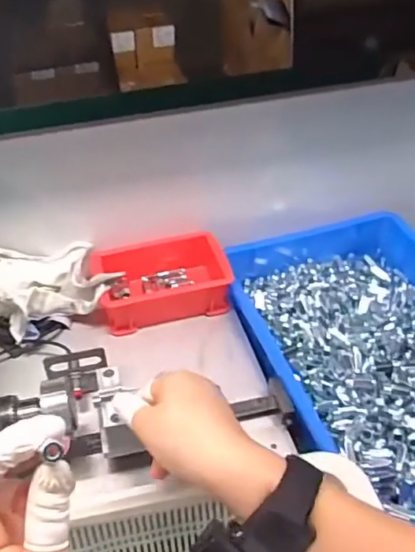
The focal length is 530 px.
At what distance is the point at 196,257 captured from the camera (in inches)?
26.01

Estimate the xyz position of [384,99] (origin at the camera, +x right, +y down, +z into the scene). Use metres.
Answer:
(0.217, -0.220, 0.690)

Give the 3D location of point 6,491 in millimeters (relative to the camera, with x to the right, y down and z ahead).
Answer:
(-107, 114, 271)

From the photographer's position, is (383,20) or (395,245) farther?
(383,20)

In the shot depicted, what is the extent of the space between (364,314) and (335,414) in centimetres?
14.3

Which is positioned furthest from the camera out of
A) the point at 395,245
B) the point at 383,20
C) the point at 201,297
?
the point at 383,20

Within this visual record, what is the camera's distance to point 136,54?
2.526m

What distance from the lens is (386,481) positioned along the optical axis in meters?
0.469

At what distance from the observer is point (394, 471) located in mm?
474

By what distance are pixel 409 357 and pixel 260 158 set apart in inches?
12.45

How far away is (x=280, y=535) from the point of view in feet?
1.051

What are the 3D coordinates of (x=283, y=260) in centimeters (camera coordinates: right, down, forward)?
(9.4, -1.9, 69.3)

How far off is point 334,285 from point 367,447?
202 mm

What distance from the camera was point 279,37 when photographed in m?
2.160

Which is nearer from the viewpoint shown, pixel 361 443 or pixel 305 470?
pixel 305 470

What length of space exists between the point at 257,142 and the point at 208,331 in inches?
10.47

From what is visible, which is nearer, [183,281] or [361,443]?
[361,443]

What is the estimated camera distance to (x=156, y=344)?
59.5 centimetres

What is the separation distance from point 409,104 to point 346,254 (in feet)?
0.651

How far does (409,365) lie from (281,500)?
10.77 inches

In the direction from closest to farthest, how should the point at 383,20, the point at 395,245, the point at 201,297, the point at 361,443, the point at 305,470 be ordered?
the point at 305,470 → the point at 361,443 → the point at 201,297 → the point at 395,245 → the point at 383,20

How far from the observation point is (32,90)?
7.295 ft

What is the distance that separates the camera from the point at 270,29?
2166mm
